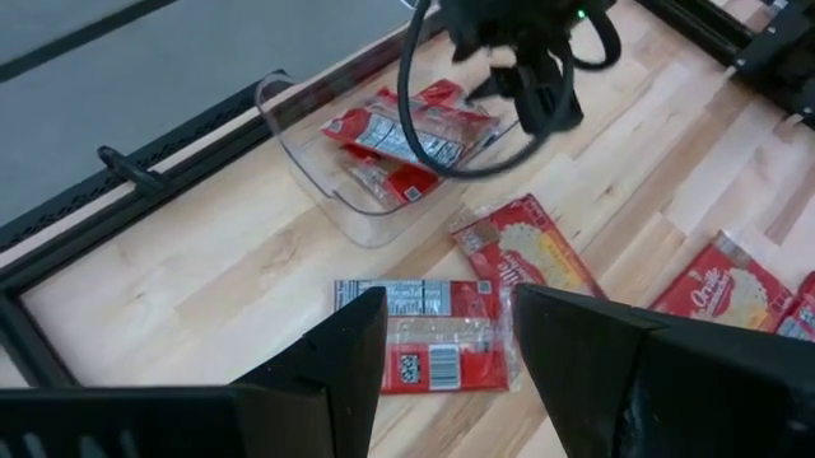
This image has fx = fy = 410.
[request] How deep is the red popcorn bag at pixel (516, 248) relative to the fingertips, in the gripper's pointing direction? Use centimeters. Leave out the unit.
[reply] 30.6
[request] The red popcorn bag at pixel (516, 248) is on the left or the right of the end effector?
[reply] right
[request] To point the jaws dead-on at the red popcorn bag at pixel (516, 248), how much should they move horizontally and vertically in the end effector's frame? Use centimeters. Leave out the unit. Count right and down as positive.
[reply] [9.9, 10.8]
